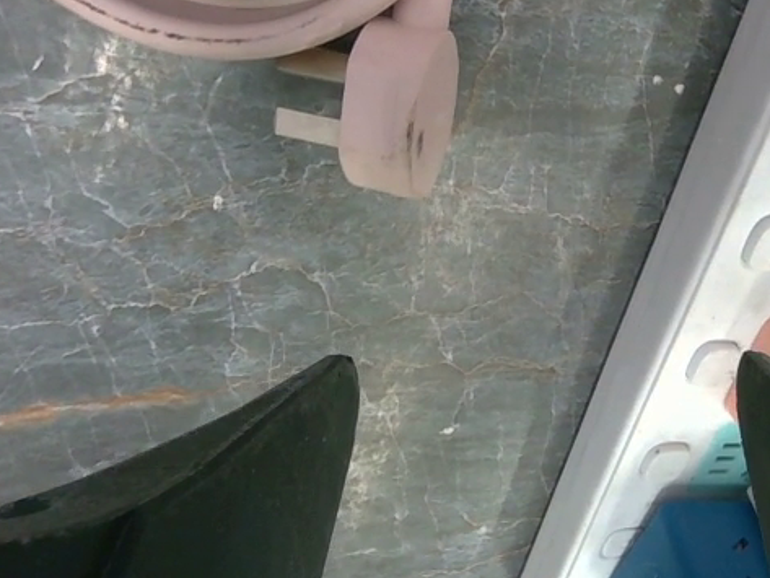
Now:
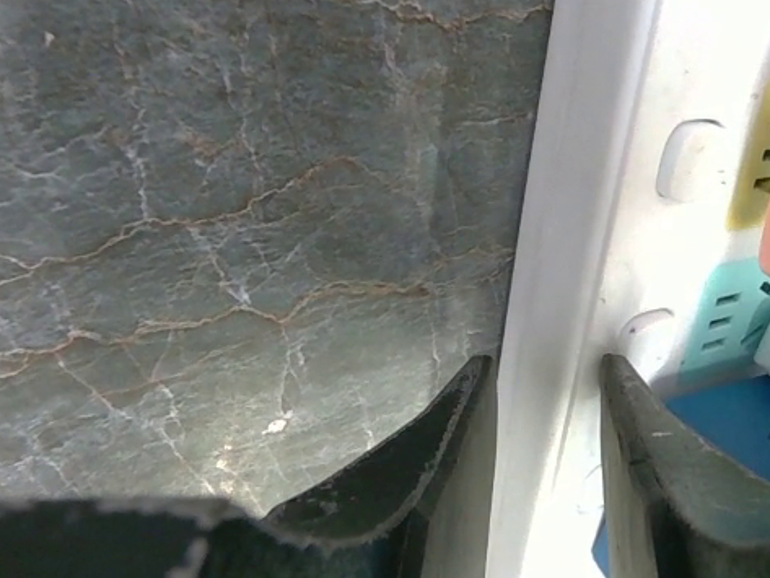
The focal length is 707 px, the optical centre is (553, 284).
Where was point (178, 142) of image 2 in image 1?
[437, 276]
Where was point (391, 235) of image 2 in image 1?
[540, 336]
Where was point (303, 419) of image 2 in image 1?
[464, 430]
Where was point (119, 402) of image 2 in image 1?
[372, 399]
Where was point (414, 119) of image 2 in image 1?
[567, 276]
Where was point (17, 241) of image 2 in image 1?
[351, 313]
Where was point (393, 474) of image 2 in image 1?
on the gripper
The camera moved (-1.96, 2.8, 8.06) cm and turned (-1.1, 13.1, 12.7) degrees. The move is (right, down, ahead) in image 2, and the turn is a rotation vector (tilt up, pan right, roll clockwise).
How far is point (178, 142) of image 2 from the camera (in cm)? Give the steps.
Match in image 1: (437, 276)
Lens distortion: small
Corrected for the turn = (437, 276) rotated by (1.1, -13.1, -12.7) degrees = (262, 308)
Shift in y = 308 − 142 = 166 px
Pixels from centre = 308 − 284 = 24 px
Depth = (focal length × move down − pixels from centre × move ahead) ÷ shift = (707 × 2.8 − 24 × 8.06) ÷ 166 = (1979.6 − 193.44) ÷ 166 = 1786.16 ÷ 166 = 10.8 cm
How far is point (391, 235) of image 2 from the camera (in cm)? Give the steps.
Match in image 1: (540, 336)
Lens distortion: small
Corrected for the turn = (540, 336) rotated by (1.1, -13.1, -12.7) degrees = (387, 344)
Shift in y = 344 − 235 = 109 px
Pixels from centre = 344 − 284 = 60 px
Depth = (focal length × move down − pixels from centre × move ahead) ÷ shift = (707 × 2.8 − 60 × 8.06) ÷ 109 = (1979.6 − 483.6) ÷ 109 = 1496 ÷ 109 = 13.7 cm
